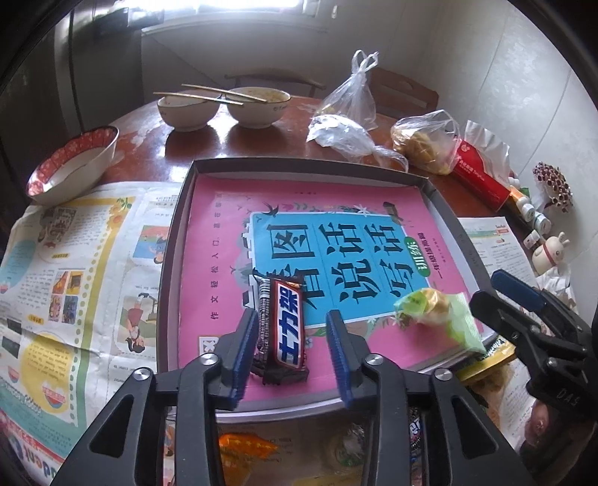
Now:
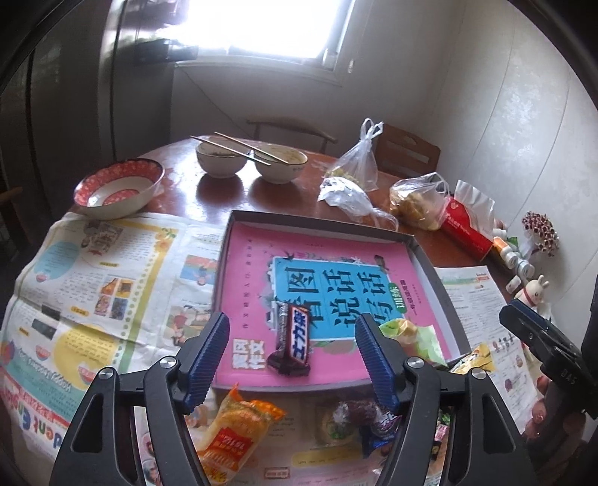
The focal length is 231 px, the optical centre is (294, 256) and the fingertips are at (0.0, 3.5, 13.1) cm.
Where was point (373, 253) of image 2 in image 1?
[381, 199]
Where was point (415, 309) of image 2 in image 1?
[439, 270]
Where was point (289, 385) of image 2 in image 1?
[279, 403]
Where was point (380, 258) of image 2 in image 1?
[391, 205]
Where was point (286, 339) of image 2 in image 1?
[269, 335]
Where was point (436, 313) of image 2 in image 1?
[463, 275]
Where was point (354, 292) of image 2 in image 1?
[363, 253]
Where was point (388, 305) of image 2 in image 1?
[408, 267]
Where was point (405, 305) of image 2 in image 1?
[427, 266]
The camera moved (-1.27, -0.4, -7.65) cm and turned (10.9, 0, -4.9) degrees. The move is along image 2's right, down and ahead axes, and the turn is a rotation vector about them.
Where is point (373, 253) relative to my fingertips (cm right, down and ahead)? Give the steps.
Same point in image 1: (381, 199)
Lens distortion: small
Corrected for the turn = (381, 199) rotated by (-10.9, 0, 4.9) degrees = (381, 251)
Disparity in x = 381 - 373 = 8 px, too small to triangulate
Depth by eye: about 34.8 cm
Right of the camera: about 12.3 cm
Down from the camera: about -0.4 cm
Offset = (right, down, depth) - fingertips = (12.3, -0.4, 34.8) - (0.0, 3.5, 13.1) = (12.3, -3.9, 21.7) cm
Is that point where the fingertips would close? no
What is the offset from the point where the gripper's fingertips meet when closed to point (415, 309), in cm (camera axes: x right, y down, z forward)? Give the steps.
Same point in image 1: (439, 270)
Lens distortion: too large to triangulate
Depth by eye: about 28.5 cm
Right of the camera: about 16.8 cm
Down from the camera: about 7.4 cm
Offset = (right, down, depth) - fingertips = (16.8, 7.4, 28.5) - (0.0, 3.5, 13.1) = (16.8, 3.9, 15.4) cm
Is that point where the fingertips would close? no
